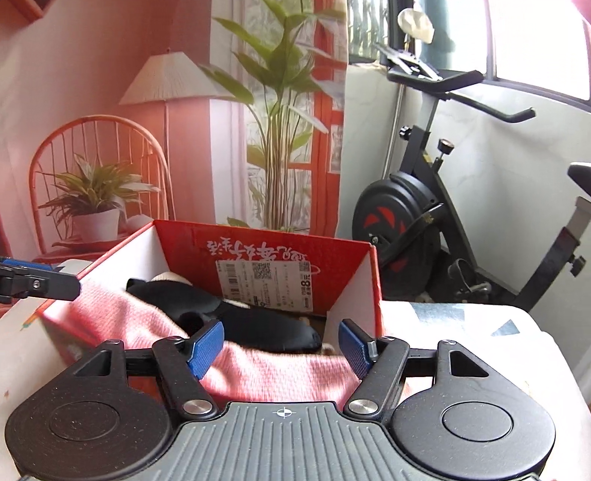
Operator: How much distance separates the camera from the spot at pixel <91, 457>?
Robot: 1.2 inches.
Operator: Compute the depth of the spot at pixel <421, 85> in camera coordinates.
Robot: 21.8 inches.
Operator: distance from camera to the spot at pixel <355, 130>?
Robot: 45.8 inches.
Operator: how far away is the spot at pixel <207, 68> from the camera in this shot
Robot: 22.4 inches.
Operator: Does the spot at pixel <276, 287> fall at a range of less than 30 inches from the camera?
Robot: Yes.
Operator: checking depth order, the spot at pixel <322, 212> or the spot at pixel <204, 195> nearer the camera?
Robot: The spot at pixel <204, 195>.
